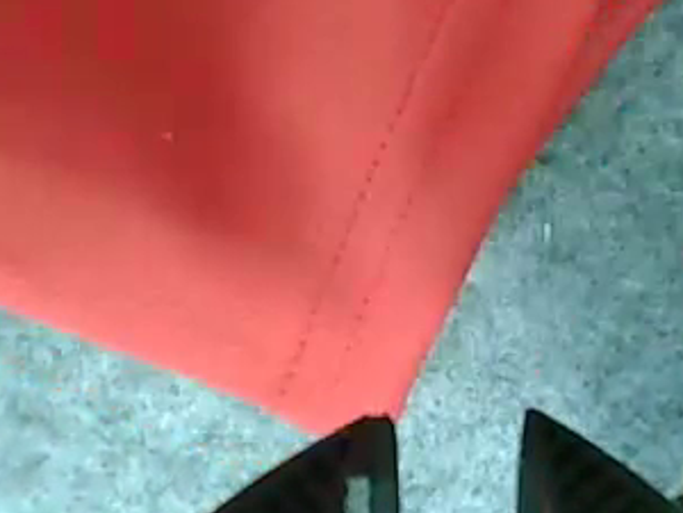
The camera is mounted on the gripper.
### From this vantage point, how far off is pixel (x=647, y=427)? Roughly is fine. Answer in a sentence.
The depth is 170mm.

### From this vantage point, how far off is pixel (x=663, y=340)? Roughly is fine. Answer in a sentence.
The depth is 162mm.

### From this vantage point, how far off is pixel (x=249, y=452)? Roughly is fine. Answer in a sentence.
The depth is 162mm.

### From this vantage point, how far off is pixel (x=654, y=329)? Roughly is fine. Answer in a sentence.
The depth is 161mm.

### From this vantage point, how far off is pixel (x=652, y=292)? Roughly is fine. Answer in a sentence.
The depth is 157mm.

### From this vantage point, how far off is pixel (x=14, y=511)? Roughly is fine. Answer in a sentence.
The depth is 164mm.

